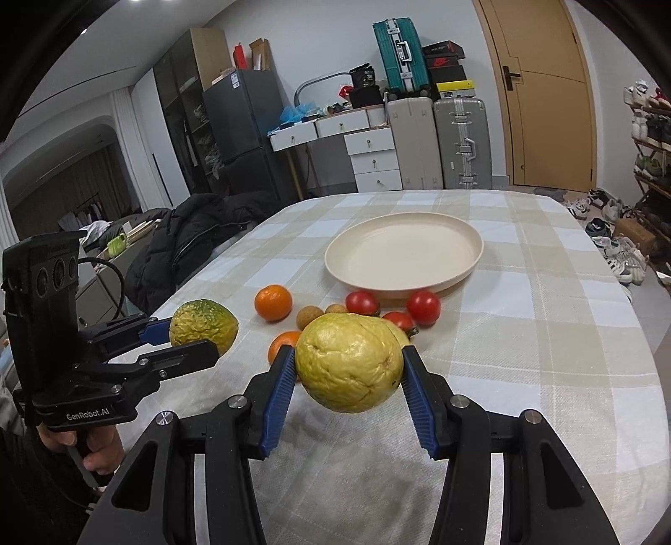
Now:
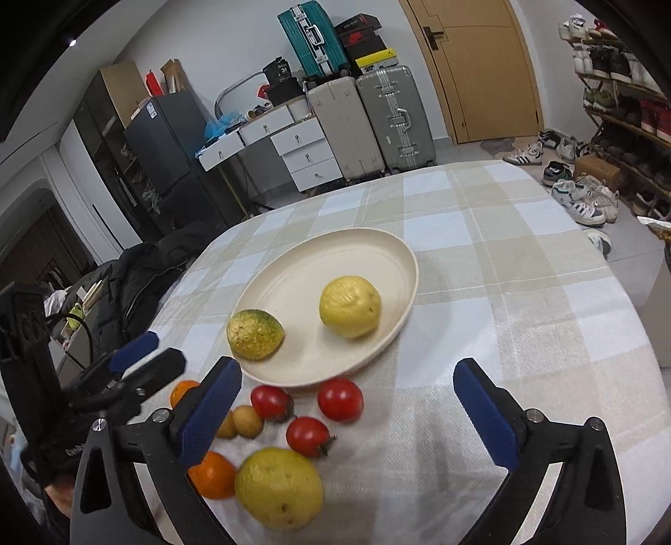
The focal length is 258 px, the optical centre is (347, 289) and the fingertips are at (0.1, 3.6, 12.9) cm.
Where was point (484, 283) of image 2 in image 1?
[525, 266]
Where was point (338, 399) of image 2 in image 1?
[424, 303]
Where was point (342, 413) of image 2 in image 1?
[425, 315]
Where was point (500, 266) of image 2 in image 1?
[538, 259]
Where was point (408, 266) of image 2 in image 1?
[475, 244]
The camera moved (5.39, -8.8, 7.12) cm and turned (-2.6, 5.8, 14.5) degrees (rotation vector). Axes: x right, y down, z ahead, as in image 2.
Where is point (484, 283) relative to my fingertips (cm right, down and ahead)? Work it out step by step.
Same point in image 1: (525, 266)
Lens distortion: too large to triangulate
Depth ≈ 21.3 cm
Right of the camera ≈ 12.6 cm
Down from the camera ≈ -0.6 cm
Offset = (right, down, depth) − fingertips = (12.6, -0.6, 21.3) − (0.1, 3.6, 12.9) = (12.5, -4.2, 8.4) cm
Would the fingertips close on that exact spot? no
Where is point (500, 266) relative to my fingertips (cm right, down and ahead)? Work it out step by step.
Same point in image 1: (538, 259)
Lens distortion: too large to triangulate
Depth ≈ 21.8 cm
Right of the camera ≈ 15.0 cm
Down from the camera ≈ -2.3 cm
Offset = (right, down, depth) − fingertips = (15.0, -2.3, 21.8) − (0.1, 3.6, 12.9) = (14.9, -5.9, 8.9) cm
Would the fingertips close on that exact spot? no
